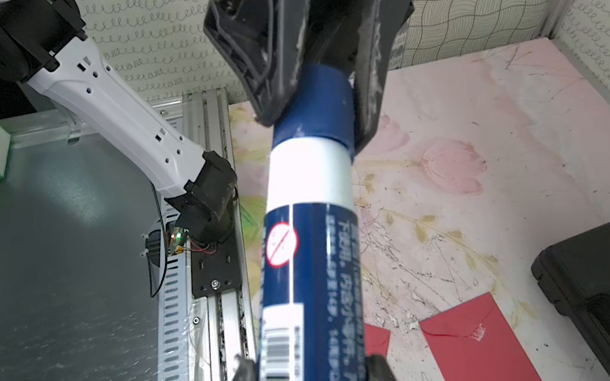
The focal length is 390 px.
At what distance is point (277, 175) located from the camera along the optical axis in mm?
101

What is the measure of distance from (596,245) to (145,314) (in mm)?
609

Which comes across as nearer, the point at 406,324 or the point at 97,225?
the point at 406,324

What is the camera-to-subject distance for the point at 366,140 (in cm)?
11.8

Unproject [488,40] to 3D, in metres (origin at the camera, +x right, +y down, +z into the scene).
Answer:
(0.411, -0.316, 0.851)

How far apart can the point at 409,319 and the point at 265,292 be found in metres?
0.49

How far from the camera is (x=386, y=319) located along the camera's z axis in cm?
54.1

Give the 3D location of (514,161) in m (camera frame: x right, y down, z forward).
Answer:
(0.356, -0.048, 0.659)

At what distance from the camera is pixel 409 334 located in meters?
0.53

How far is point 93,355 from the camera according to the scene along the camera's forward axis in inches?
21.10

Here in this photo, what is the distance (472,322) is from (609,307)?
157 millimetres

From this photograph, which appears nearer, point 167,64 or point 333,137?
point 333,137

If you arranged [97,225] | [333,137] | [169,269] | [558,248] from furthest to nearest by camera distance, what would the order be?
1. [97,225]
2. [169,269]
3. [558,248]
4. [333,137]

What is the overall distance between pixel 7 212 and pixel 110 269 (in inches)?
9.07

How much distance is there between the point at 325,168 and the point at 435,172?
23.70 inches

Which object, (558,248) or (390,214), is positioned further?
(390,214)

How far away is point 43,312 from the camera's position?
0.57 meters

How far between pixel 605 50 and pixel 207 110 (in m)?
0.78

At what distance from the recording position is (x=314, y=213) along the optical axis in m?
0.09

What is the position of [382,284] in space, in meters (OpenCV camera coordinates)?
(0.110, 0.123, 0.566)

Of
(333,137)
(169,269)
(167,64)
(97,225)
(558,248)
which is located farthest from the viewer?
(167,64)

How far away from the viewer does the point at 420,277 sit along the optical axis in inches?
22.36

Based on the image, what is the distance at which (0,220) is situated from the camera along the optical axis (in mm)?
651
